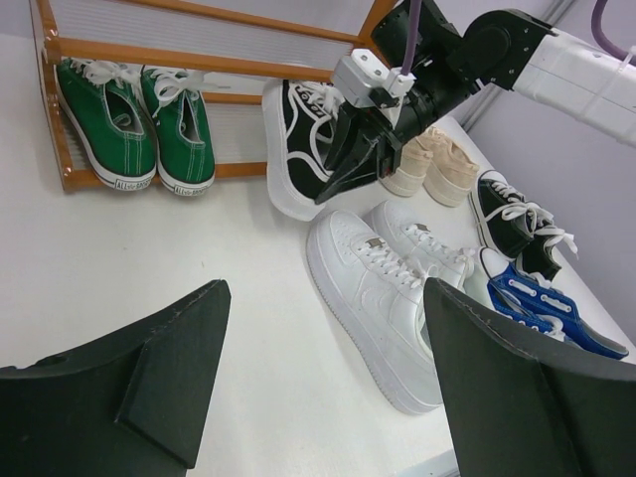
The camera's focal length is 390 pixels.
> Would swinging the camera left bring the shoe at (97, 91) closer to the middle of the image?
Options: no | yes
yes
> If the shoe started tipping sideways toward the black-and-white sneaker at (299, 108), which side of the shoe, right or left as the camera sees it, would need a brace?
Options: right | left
right
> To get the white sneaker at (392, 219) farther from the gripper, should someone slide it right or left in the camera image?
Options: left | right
right
